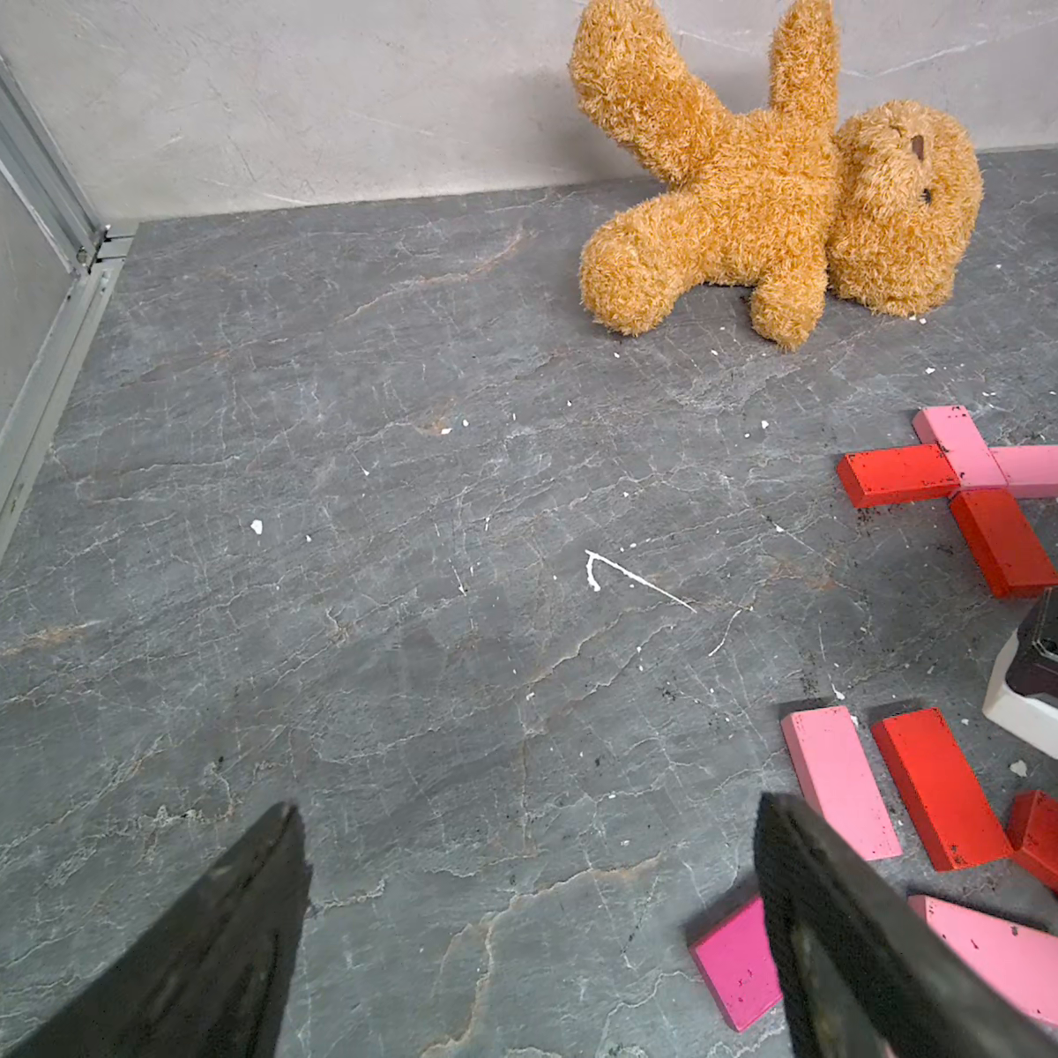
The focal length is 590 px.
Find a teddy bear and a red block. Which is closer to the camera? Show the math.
Teddy bear: pixel (803, 207), depth ≈ 41.5 cm
Red block: pixel (956, 824), depth ≈ 25.7 cm
Comparison: 25.7 < 41.5
Closer to the camera: red block
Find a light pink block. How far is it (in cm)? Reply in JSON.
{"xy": [821, 733], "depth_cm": 27.8}
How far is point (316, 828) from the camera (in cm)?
27.1
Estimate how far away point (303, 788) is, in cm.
28.0
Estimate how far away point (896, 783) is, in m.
0.28
